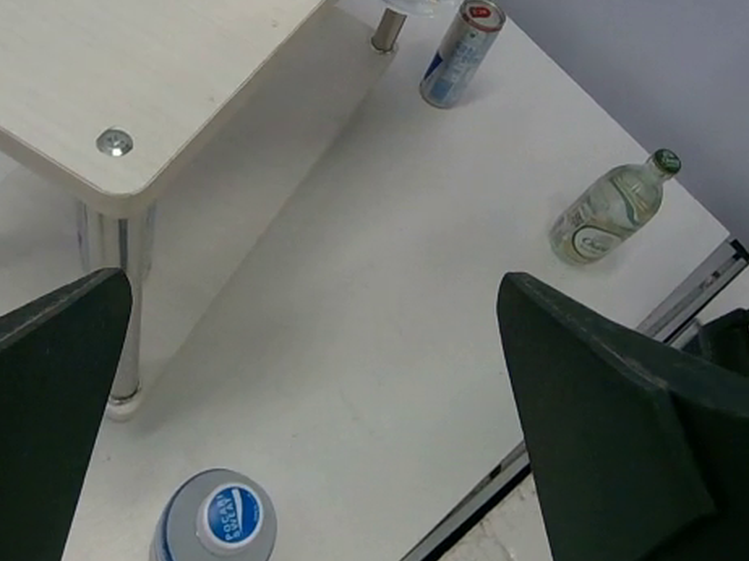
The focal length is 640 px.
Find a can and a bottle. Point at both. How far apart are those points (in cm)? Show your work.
Can: at (479, 21), depth ≈ 67.8 cm
Bottle: at (620, 203), depth ≈ 61.8 cm
Offset in the image plane ≈ 23.2 cm
Depth offset = 67.8 − 61.8 = 6.0 cm
Distance = √(offset in the image plane² + depth offset²) = √(23.2² + 6.0²) = 24.0 cm
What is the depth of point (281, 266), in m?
0.605
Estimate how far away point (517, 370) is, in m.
0.135
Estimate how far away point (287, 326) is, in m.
0.575
